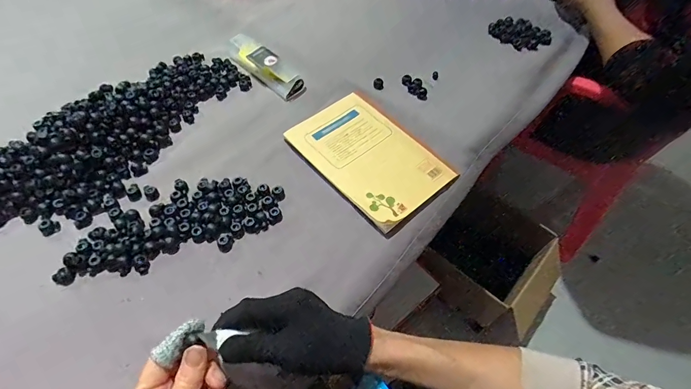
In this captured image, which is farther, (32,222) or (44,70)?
(44,70)

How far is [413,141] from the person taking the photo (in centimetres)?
51.5

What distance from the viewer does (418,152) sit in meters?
0.505

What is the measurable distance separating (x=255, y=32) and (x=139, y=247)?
0.463 m

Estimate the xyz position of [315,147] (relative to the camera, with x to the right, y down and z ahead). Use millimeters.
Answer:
(-41, -65, 508)

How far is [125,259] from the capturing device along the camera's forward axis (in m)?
0.400

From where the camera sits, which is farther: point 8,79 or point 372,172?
point 8,79

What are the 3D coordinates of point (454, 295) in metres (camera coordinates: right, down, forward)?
(0.236, 0.217, 0.795)

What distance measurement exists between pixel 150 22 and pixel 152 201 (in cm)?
41.2

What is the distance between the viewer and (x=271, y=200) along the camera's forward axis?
1.507 ft

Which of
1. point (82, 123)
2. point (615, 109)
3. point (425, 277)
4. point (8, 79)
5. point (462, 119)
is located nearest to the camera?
point (82, 123)

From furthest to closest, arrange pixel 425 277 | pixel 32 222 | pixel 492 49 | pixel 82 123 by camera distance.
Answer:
pixel 425 277
pixel 492 49
pixel 82 123
pixel 32 222

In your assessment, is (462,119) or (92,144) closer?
(92,144)

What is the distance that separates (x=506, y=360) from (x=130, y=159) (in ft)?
1.637

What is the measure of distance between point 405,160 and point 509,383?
28.5cm

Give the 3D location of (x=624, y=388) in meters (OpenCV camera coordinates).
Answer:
(0.231, 0.160, 0.305)

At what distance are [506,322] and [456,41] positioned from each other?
24.06 inches

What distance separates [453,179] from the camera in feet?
1.602

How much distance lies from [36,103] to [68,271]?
0.331 m

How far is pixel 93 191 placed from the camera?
1.485 ft

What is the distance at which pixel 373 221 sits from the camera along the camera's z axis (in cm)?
44.8

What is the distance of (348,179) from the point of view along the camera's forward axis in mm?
476

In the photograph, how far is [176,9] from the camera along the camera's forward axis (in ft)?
2.316
